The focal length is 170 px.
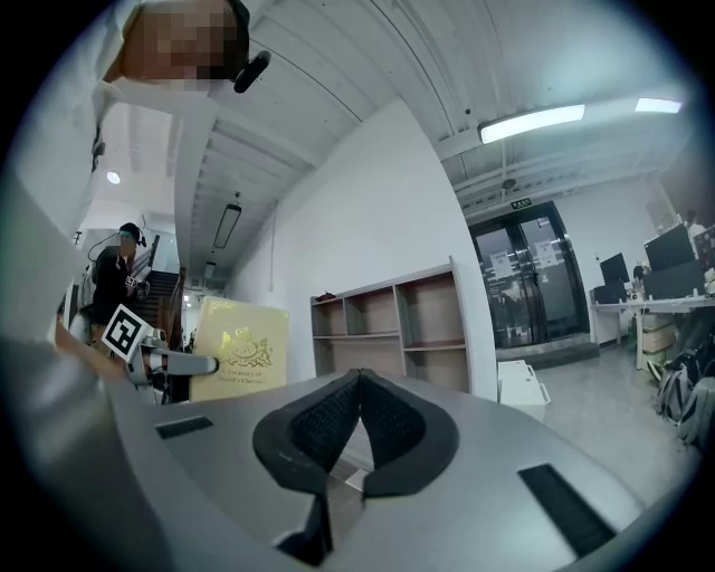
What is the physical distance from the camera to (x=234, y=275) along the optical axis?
3444 mm

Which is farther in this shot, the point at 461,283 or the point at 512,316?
the point at 512,316

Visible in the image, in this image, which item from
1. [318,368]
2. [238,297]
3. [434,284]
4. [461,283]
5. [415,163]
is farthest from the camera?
[238,297]

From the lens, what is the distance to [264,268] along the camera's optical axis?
2.086m

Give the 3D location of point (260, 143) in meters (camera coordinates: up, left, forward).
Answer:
(1.446, 1.011, 1.261)

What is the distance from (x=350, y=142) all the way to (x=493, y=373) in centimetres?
192.7

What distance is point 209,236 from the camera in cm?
238.3

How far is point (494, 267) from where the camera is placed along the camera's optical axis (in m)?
2.561

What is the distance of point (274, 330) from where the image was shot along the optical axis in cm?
28.0

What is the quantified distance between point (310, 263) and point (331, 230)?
13.18 inches

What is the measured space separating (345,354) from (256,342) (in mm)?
841

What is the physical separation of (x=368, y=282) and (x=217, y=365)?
833 mm

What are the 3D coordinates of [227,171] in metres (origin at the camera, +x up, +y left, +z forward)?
(1.324, 1.540, 1.426)

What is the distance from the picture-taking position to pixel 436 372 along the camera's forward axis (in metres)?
0.660

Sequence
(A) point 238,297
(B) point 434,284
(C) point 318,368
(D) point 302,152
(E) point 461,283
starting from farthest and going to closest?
(A) point 238,297, (D) point 302,152, (C) point 318,368, (B) point 434,284, (E) point 461,283

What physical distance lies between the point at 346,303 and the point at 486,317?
67.0 centimetres

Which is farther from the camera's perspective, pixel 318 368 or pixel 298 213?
pixel 298 213

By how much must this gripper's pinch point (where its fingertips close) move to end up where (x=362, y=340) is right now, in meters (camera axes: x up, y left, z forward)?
(-0.263, -0.020, 0.838)

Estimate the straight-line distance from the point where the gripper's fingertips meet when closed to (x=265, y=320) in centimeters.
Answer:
23.7

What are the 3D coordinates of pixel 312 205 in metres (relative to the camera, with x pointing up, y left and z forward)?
(0.769, 0.458, 1.485)

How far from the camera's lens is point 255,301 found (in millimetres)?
2203

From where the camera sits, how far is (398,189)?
909 mm

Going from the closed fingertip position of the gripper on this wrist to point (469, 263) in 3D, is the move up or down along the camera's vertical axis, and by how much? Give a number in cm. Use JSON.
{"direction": "up", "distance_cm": 15.0}

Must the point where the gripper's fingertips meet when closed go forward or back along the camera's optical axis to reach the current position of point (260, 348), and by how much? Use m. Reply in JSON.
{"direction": "forward", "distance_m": 0.149}

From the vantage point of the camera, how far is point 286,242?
172.1cm

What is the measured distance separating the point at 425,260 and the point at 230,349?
0.792 meters

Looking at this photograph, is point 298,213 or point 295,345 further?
point 298,213
